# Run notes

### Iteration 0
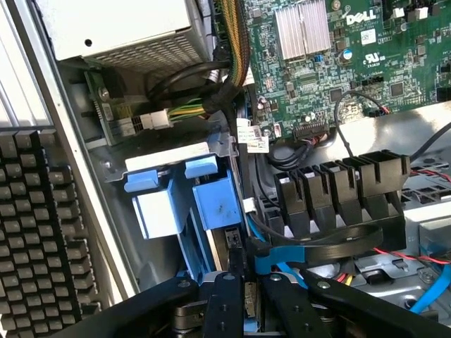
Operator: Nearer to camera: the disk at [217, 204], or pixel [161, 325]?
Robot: Pixel [161, 325] is closest.
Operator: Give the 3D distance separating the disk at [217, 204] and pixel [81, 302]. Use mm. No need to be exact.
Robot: About 272mm apart.
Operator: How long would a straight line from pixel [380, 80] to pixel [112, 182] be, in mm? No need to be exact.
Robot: That's roughly 249mm.

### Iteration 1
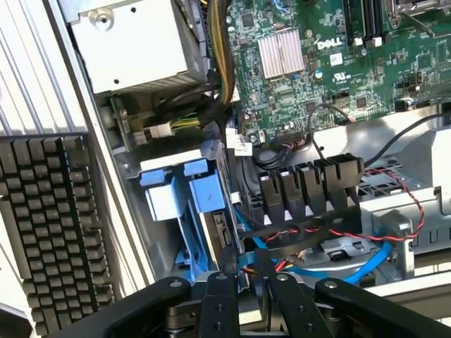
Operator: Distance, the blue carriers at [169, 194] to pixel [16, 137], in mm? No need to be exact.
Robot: Around 259mm.
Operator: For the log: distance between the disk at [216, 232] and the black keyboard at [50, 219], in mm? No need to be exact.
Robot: 256mm
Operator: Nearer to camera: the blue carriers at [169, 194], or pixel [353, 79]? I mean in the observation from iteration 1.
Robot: Closer: the blue carriers at [169, 194]
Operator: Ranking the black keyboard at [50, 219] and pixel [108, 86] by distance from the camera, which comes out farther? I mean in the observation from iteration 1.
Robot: The black keyboard at [50, 219] is the more distant one.
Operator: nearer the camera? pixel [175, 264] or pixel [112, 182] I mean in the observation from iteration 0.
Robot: Pixel [112, 182] is closer.
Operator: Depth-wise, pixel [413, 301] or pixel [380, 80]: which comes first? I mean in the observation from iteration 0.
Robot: Looks like pixel [413, 301].
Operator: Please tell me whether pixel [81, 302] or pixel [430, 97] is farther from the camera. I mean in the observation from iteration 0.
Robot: Pixel [81, 302], I'd say.
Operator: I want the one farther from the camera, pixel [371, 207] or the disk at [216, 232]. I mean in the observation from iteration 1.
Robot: That's pixel [371, 207].
